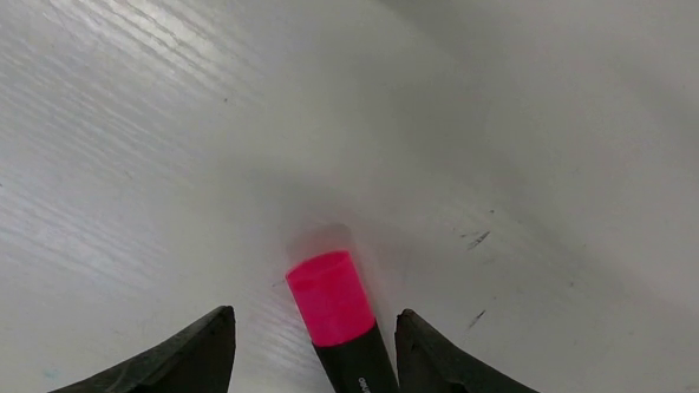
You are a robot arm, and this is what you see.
Sideways, where's the pink-capped cylinder at (327, 290) compared to the fingertips in cm?
Right 0.4 cm

After a 4.9 cm push forward along its pointing axis, is the end effector still shy of the pink-capped cylinder at (327, 290)? (yes/no)
No

